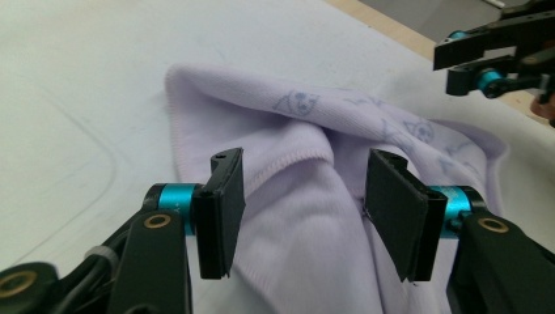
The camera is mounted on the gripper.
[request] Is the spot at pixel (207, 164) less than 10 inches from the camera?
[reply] yes
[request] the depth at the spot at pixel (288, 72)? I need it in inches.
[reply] 10.9 inches
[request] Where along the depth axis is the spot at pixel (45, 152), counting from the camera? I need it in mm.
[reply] 171 millimeters
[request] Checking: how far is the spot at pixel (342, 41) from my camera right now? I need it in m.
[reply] 0.343 meters
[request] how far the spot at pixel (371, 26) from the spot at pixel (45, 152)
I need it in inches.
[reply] 15.2 inches
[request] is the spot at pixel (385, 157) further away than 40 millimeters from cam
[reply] yes
